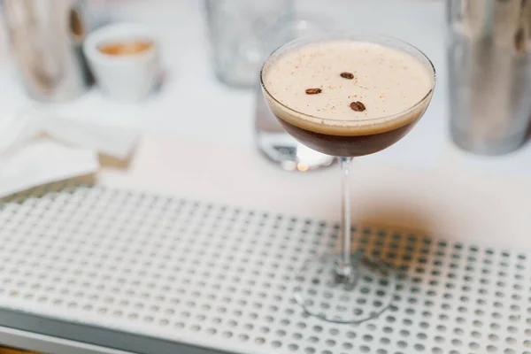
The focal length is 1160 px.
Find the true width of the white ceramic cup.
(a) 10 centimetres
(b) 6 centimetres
b

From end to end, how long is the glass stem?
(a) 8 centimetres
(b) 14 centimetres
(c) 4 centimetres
a

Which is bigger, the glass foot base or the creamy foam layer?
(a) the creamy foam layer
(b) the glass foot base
a

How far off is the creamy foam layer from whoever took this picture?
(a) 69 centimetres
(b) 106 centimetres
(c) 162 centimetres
a

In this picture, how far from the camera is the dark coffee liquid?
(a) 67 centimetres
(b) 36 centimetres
a

